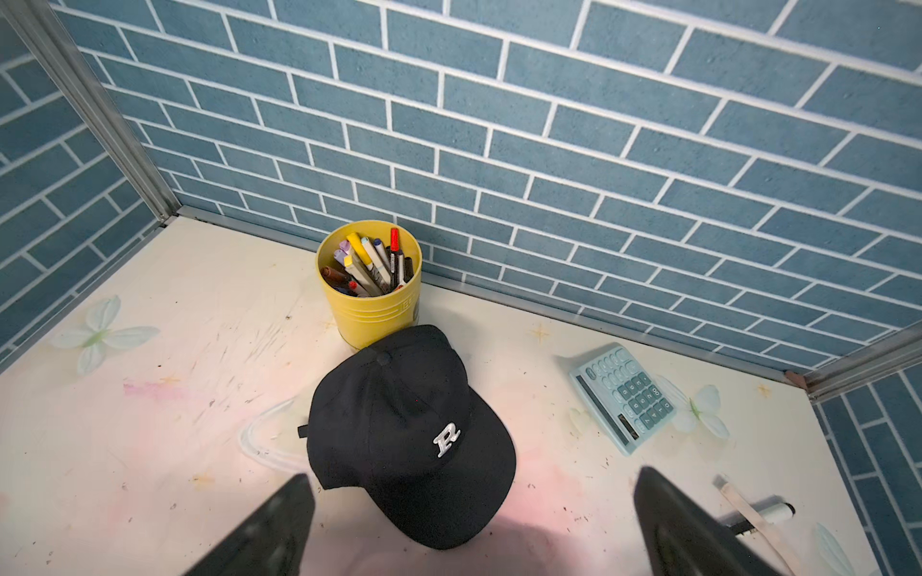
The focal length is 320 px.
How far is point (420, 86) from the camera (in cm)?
36.9
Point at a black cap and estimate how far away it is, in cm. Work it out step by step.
Pixel: (405, 435)
Edges: (349, 358), (468, 540)
Span in the image = sqrt((468 - 349)^2 + (540 - 358)^2) = 217 px
Physical span: about 23.4 cm
Distance from the camera = focal length * physical span / span in the image = 320 * 23.4 / 217 = 34.5 cm
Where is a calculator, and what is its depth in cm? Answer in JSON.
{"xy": [632, 409], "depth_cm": 46.7}
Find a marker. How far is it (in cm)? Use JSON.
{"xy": [357, 270], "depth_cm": 38.6}
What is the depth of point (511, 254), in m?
0.526
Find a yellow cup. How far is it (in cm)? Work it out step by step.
Pixel: (370, 318)
Edges: (353, 222), (396, 330)
Span in the image = sqrt((396 - 353)^2 + (330 - 222)^2) = 116 px
Physical span: about 13.6 cm
Distance from the camera = focal length * physical span / span in the image = 320 * 13.6 / 116 = 37.5 cm
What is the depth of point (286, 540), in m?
0.081
